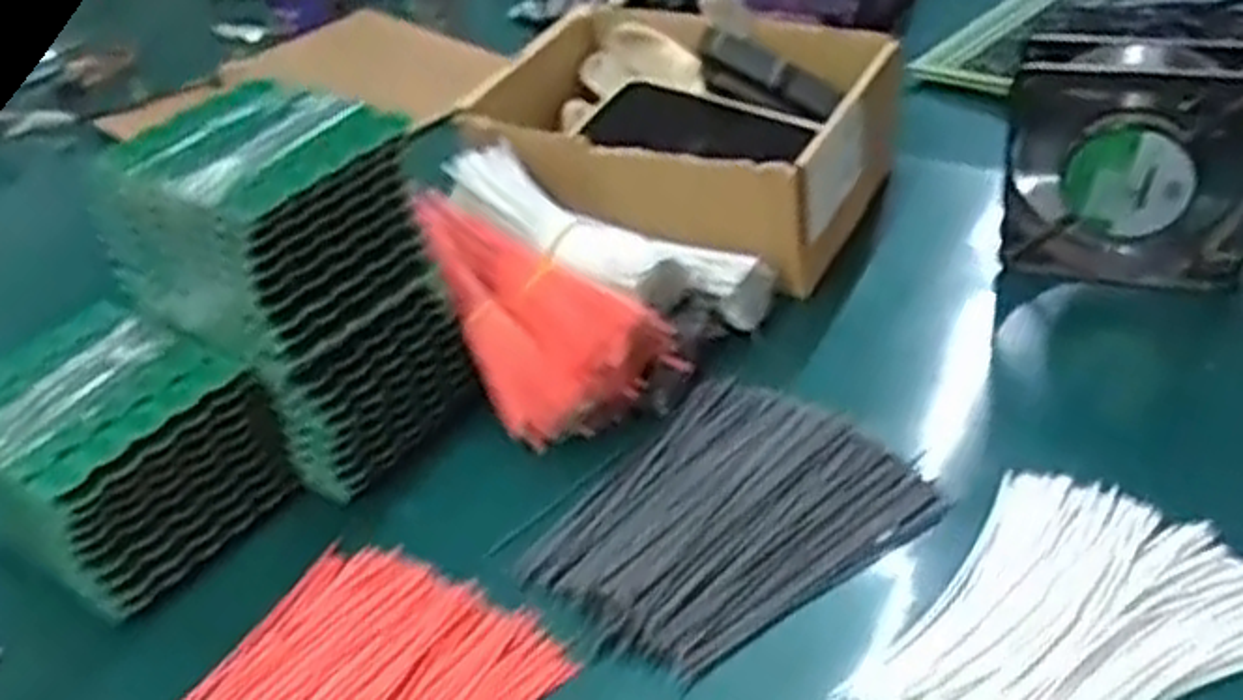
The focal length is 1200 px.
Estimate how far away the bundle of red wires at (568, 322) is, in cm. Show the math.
Endpoints: (429, 190), (560, 439)
Real size ~ 13.9 cm
Size in the image = sqrt((560 - 429)**2 + (439 - 190)**2) = 281 px
Depth = focal length * real size / size in the image = 1200 * 13.9 / 281 = 59.4 cm
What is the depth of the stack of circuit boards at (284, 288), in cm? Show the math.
Endpoints: (155, 125), (437, 428)
Real size ~ 19.0 cm
Size in the image = sqrt((437 - 155)**2 + (428 - 125)**2) = 414 px
Depth = focal length * real size / size in the image = 1200 * 19.0 / 414 = 55.1 cm
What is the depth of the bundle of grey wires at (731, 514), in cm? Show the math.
Endpoints: (599, 649), (842, 417)
Real size ~ 14.5 cm
Size in the image = sqrt((842 - 599)**2 + (649 - 417)**2) = 336 px
Depth = focal length * real size / size in the image = 1200 * 14.5 / 336 = 51.8 cm
